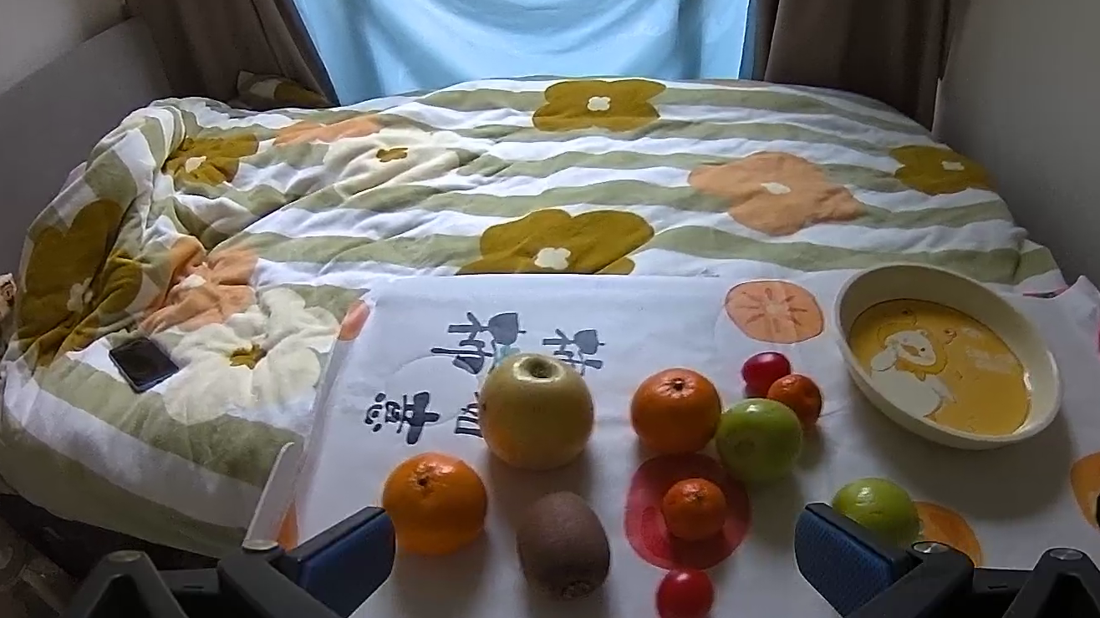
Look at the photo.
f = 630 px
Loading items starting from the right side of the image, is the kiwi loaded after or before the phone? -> before
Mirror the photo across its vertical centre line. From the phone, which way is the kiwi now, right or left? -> left
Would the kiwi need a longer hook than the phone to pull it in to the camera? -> no
